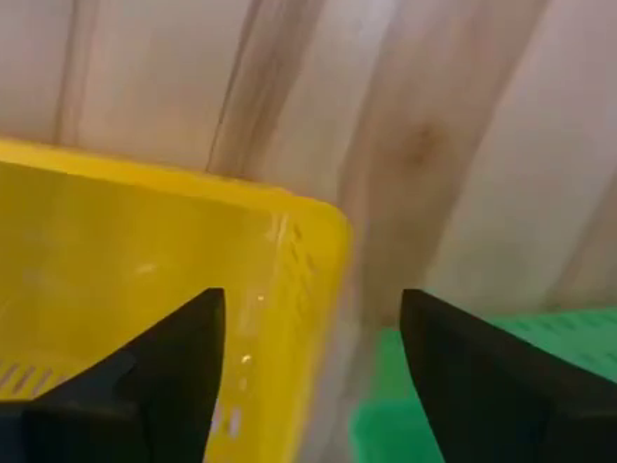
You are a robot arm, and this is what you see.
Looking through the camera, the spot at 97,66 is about 0.151 meters away.
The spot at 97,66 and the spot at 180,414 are 0.129 meters apart.
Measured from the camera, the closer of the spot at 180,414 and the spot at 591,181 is the spot at 180,414.
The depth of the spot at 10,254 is 0.170 meters.
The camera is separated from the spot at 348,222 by 0.172 meters.
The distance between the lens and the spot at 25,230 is 0.167 meters.
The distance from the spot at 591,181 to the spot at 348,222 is 0.087 meters.
